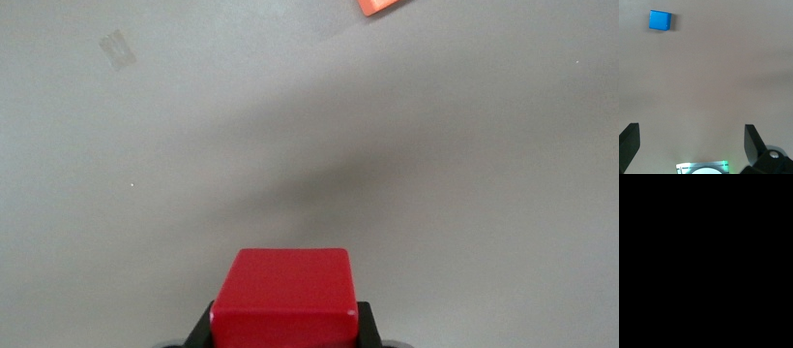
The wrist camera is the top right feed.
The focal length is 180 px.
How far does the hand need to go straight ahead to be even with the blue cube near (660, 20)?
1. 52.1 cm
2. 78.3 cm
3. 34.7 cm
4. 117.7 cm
3
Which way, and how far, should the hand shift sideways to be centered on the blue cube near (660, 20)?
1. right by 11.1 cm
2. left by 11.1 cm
2
